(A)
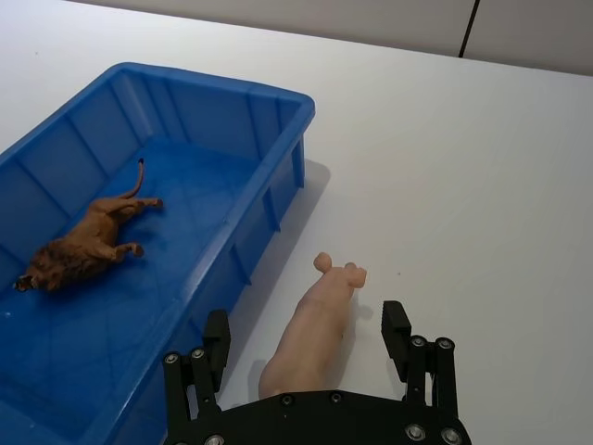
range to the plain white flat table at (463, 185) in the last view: 0.29 meters
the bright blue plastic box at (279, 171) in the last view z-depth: 0.22 meters
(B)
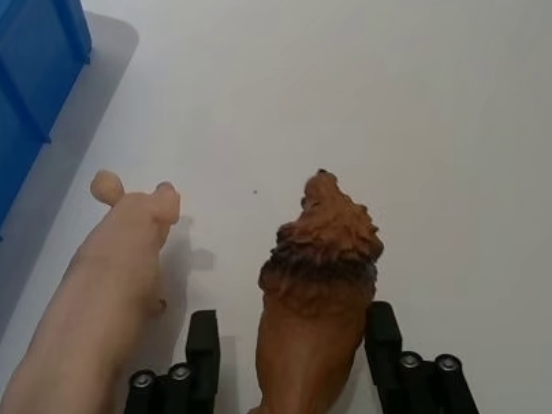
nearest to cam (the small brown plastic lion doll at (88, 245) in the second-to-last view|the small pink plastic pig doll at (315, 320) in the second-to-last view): the small pink plastic pig doll
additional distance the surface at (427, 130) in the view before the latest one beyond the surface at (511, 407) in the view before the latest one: 0.14 meters
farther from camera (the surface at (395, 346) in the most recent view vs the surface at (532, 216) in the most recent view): the surface at (532, 216) in the most recent view
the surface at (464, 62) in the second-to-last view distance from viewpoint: 0.39 meters
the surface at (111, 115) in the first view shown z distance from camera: 0.30 meters
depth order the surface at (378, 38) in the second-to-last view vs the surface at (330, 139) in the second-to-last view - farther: the surface at (378, 38) in the second-to-last view
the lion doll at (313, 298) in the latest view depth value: 0.15 meters
